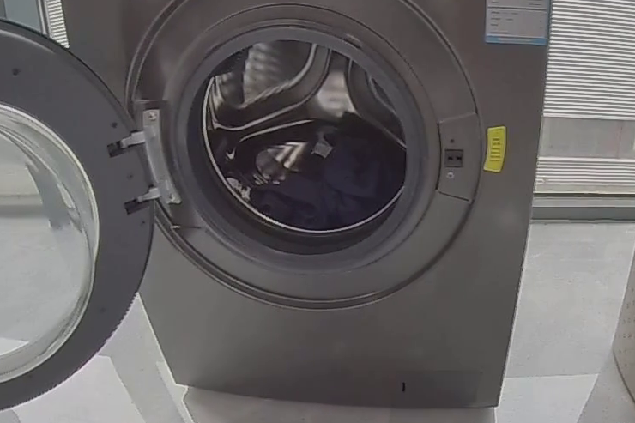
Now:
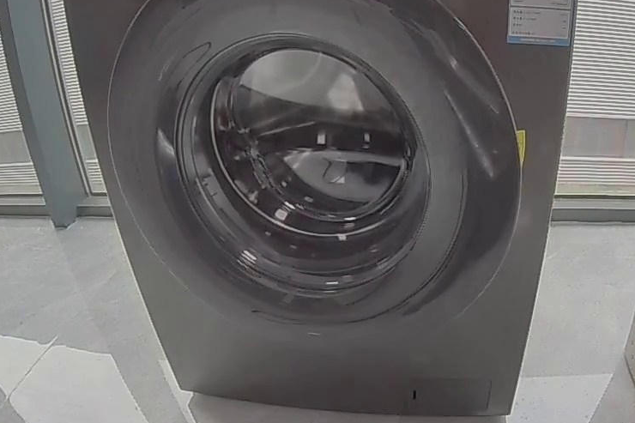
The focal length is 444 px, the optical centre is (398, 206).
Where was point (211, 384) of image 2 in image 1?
[205, 379]
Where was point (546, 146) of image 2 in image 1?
[525, 143]
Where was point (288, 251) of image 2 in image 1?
[279, 247]
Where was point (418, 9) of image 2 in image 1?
[400, 11]
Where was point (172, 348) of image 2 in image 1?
[167, 343]
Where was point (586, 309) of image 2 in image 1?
[575, 305]
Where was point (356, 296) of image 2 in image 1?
[345, 290]
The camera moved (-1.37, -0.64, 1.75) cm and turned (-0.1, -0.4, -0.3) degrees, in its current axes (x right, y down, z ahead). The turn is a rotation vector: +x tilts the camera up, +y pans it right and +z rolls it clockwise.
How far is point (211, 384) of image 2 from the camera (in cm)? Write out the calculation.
Match in image 1: (205, 379)
Lens distortion: too large to triangulate
Depth ≈ 70.9 cm
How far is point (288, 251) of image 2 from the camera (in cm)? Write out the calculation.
Match in image 1: (279, 247)
Lens distortion: small
Without the rotation = (279, 247) rotated by (0.1, 0.4, 0.3) degrees = (282, 246)
Disparity in x = 282 - 288 = -6 px, too small to triangulate
Depth ≈ 58.4 cm
